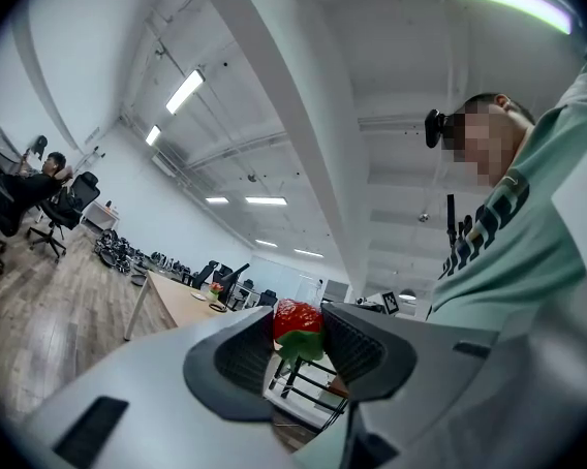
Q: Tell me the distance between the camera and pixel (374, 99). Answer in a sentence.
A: It's roughly 1.40 metres from the lens.
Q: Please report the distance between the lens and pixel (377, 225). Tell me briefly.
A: About 3.80 metres.
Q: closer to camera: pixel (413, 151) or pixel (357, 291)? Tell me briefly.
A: Pixel (413, 151), I think.
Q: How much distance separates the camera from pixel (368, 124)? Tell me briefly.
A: 1.70 metres.
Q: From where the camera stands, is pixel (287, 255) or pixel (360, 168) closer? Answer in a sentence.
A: The closer one is pixel (360, 168).
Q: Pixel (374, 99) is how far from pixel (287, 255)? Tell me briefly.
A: About 6.26 metres, straight-line.
